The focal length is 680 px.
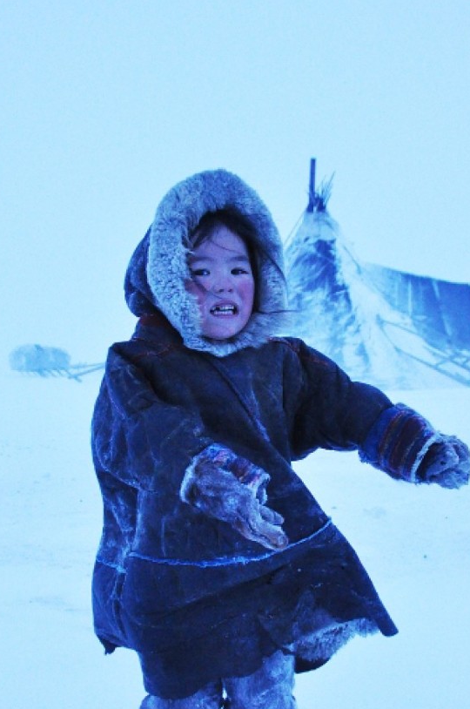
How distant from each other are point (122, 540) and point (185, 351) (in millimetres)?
316

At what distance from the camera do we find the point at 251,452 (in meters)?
1.05

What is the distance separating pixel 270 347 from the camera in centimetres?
117

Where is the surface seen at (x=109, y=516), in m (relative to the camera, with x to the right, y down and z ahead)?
(-0.21, 0.26, 1.11)

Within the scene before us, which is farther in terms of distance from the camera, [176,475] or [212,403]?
[212,403]

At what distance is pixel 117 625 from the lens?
3.40ft

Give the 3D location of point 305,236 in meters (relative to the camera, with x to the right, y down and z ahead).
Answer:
(0.65, -1.08, 6.34)

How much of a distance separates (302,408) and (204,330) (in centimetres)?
24

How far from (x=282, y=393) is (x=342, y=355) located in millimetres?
5175

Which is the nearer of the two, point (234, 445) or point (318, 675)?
point (234, 445)

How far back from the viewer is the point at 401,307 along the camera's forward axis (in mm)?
7142

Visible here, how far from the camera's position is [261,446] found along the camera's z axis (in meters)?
1.05

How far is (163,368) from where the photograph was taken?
1058 millimetres

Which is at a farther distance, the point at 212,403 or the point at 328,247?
the point at 328,247

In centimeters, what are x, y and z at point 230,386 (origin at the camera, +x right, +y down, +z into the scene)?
(-1, 5, 108)

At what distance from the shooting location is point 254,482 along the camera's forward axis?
822mm

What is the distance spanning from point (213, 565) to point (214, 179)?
2.00ft

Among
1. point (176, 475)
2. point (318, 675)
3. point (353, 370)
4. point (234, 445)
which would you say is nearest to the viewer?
point (176, 475)

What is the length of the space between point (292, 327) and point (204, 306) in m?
0.17

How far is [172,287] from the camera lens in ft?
3.46

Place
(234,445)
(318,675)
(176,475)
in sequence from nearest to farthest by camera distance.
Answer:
(176,475)
(234,445)
(318,675)

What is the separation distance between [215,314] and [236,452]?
226 millimetres

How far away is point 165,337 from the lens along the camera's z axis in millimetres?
1104
